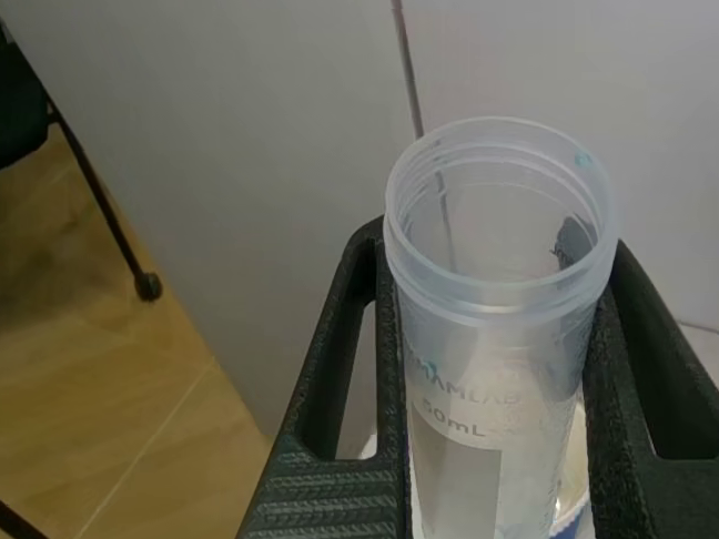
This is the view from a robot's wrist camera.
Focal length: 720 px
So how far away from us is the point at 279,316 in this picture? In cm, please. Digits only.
80.6
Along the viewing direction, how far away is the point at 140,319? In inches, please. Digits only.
64.2
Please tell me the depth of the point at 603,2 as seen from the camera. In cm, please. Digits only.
33.6
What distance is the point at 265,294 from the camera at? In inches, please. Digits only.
31.0
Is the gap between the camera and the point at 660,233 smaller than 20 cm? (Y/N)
N
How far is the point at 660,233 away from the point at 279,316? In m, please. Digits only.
0.477
